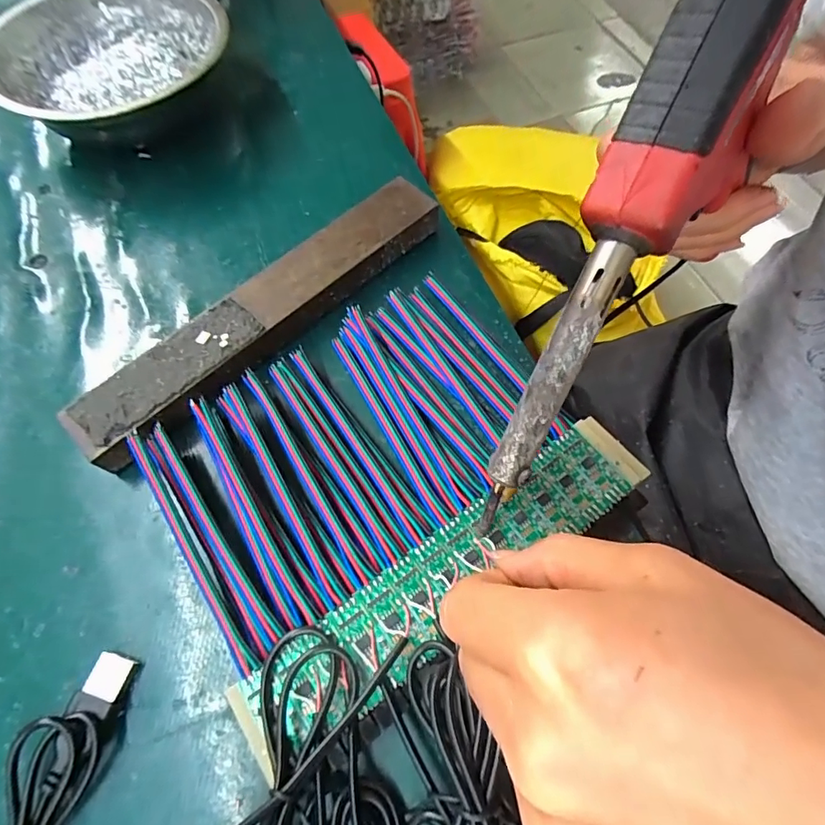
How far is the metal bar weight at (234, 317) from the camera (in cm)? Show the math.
Endpoints: (80, 449), (423, 191)
Physical size ≈ 19.6 cm
Apparent size = √((423 - 80)² + (449 - 191)²) = 429 px
Focal length ≈ 480 px
Distance = focal length · physical size / apparent size = 480 · 19.6 / 429 = 21.9 cm
